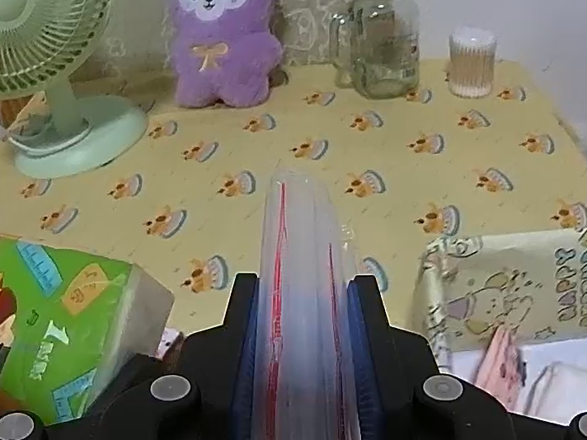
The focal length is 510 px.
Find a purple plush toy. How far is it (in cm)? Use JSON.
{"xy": [223, 53], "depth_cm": 57.7}
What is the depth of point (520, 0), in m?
0.630
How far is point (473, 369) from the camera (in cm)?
26.8
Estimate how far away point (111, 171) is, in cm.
51.8
